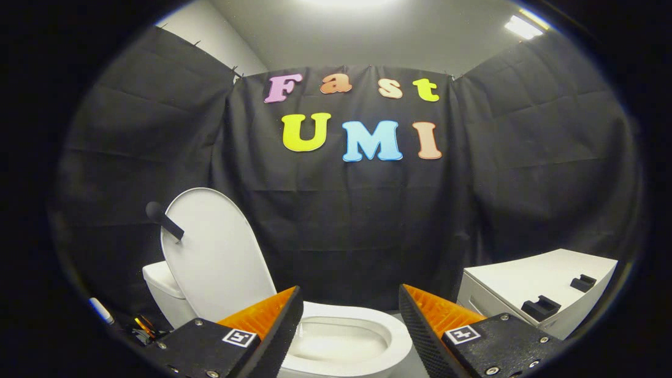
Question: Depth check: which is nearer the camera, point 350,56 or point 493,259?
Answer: Point 493,259.

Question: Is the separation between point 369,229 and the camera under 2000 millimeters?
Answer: Yes.

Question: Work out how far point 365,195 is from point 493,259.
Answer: About 922 millimeters.

